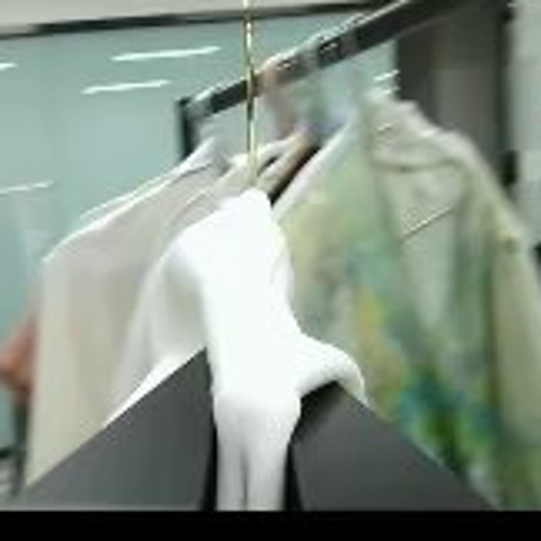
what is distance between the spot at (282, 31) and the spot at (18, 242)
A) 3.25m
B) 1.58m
B
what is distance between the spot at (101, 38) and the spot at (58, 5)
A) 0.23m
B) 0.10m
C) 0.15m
A
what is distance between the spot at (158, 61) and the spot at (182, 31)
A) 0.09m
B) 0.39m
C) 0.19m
C
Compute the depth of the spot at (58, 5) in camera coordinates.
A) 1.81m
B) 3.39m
B
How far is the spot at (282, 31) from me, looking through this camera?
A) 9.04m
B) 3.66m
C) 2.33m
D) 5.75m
B
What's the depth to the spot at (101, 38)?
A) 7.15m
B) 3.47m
B
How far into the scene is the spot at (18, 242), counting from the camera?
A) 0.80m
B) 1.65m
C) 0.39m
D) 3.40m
D
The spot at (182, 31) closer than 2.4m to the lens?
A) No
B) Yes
A
